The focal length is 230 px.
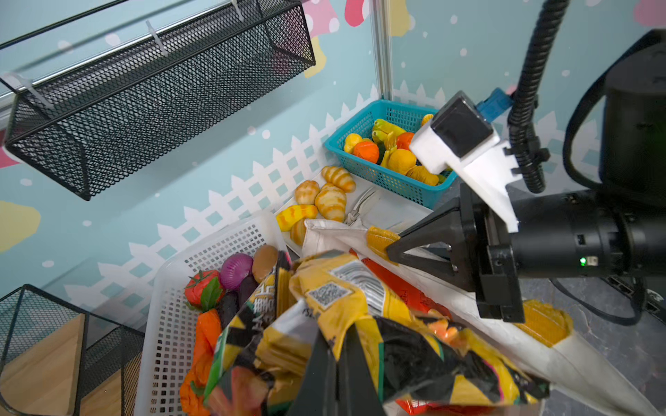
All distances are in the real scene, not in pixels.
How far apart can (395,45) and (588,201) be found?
0.628 m

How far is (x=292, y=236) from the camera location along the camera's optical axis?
1.841ft

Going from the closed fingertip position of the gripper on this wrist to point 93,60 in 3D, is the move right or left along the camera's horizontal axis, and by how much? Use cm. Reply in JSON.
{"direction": "left", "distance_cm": 34.3}

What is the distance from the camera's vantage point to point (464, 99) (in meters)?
0.139

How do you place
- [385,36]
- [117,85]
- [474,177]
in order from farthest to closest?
[385,36], [117,85], [474,177]

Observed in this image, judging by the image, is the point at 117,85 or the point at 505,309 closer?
the point at 505,309

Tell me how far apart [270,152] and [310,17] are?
302 millimetres

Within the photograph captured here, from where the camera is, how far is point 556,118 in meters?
0.450

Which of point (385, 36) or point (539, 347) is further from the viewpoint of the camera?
point (385, 36)

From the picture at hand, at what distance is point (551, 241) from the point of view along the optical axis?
0.155 m

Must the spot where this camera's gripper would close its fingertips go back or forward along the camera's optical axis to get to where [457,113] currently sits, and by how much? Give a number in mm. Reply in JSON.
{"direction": "forward", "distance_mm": 48}

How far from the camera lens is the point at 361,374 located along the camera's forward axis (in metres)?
0.066

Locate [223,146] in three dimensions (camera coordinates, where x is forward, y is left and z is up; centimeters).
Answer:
(52.4, 25.7, 11.6)

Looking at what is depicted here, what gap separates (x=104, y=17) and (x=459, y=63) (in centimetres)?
65.7

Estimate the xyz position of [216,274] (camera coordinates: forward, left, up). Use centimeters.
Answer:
(49.8, 25.9, -14.8)

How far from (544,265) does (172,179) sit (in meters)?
0.596

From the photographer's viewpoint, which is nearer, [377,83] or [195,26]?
[195,26]

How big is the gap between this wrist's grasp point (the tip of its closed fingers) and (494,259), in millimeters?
118

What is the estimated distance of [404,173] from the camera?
1.826ft

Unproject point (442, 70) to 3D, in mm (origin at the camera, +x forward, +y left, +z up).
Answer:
(576, -259, 302)

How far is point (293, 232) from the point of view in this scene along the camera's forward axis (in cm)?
55.8

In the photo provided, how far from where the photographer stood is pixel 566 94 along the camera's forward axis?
420 millimetres

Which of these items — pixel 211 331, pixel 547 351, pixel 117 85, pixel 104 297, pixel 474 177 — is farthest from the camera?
pixel 104 297

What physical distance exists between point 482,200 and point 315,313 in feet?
0.552

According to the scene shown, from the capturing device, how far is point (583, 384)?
184 mm

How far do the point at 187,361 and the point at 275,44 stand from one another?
23.00 inches

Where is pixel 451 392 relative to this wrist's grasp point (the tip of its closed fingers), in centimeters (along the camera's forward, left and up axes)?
(0.1, -4.7, -2.2)
